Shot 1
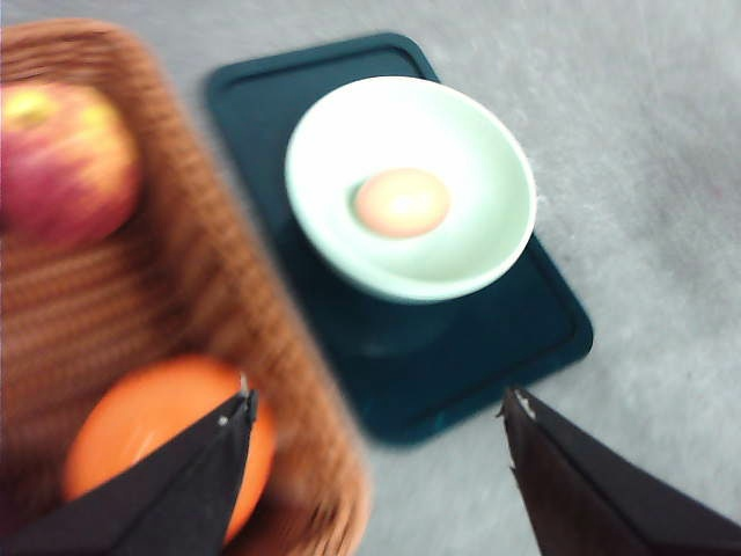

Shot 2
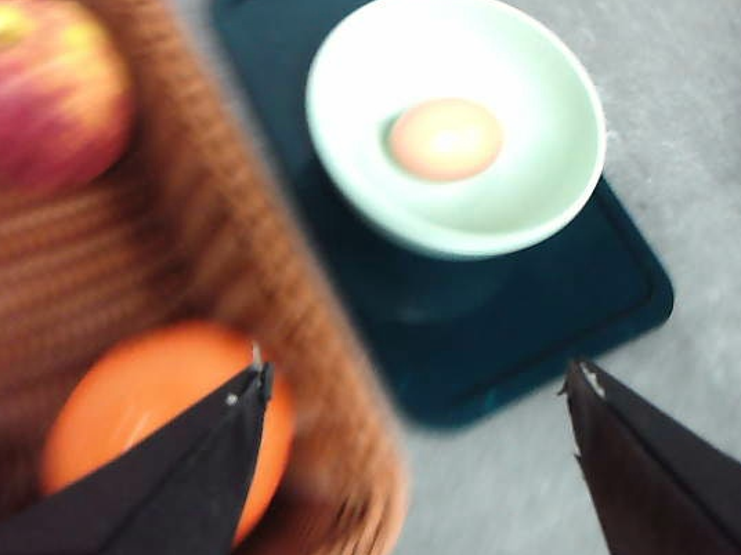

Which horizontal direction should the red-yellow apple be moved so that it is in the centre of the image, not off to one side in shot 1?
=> right
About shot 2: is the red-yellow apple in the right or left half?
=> left
